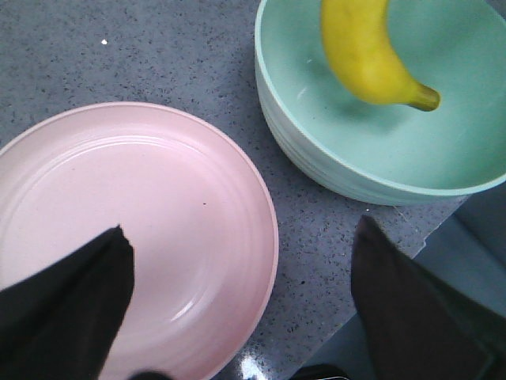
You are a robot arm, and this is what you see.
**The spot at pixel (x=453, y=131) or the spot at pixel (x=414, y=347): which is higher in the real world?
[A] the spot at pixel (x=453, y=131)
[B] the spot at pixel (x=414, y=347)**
[B]

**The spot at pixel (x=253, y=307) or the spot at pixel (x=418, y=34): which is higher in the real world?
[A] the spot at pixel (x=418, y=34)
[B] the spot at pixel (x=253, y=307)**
[A]

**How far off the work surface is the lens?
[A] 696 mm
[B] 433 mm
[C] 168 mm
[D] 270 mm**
[D]

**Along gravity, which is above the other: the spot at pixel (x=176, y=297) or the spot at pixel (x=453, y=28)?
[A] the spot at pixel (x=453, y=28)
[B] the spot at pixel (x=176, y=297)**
[A]

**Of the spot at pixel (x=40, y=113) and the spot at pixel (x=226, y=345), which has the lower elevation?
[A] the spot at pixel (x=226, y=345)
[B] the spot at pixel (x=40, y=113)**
[B]

